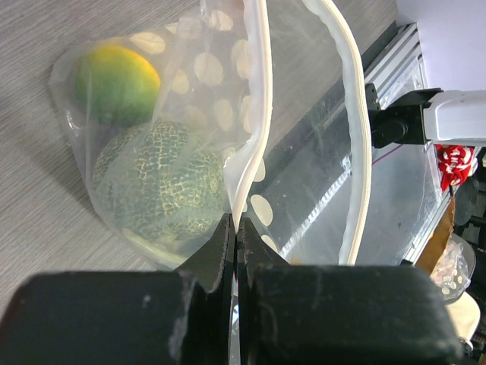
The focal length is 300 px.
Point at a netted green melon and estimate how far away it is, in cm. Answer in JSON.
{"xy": [157, 178], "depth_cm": 23.2}
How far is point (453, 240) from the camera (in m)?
1.310
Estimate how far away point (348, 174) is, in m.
0.577
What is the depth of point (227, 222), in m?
0.130
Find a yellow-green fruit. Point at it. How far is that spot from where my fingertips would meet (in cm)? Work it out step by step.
Where the fingertips would meet: pixel (236, 220), depth ≈ 14.9 cm
Yellow-green fruit: pixel (117, 81), depth ≈ 25.8 cm
Ahead = object depth − fingertip depth = 25.8 − 14.9 = 10.9 cm
Right of the fingertips ≈ -10.7 cm
Down from the fingertips ≈ -10.7 cm
Total distance = √(ahead² + right² + down²) = √(10.9² + (-10.7)² + (-10.7)²) = 18.6 cm
